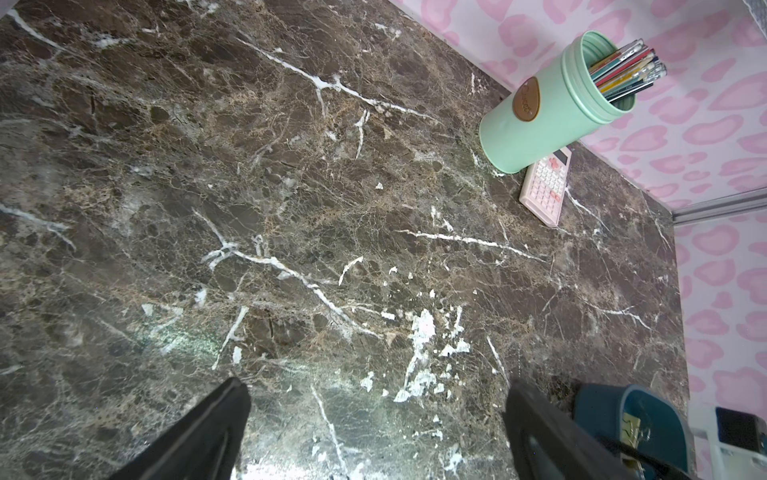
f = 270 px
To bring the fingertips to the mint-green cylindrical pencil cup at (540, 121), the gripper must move 0.219 m right, 0.058 m up and 0.318 m forward.
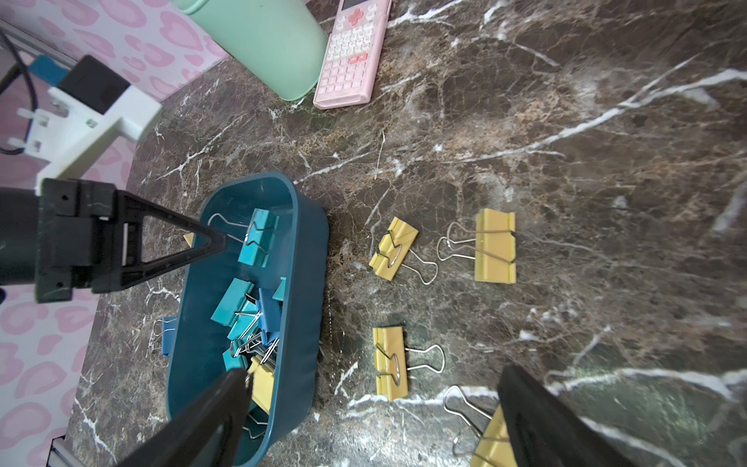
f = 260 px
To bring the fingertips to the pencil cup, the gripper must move 0.127 m left, 0.136 m up and 0.296 m forward.
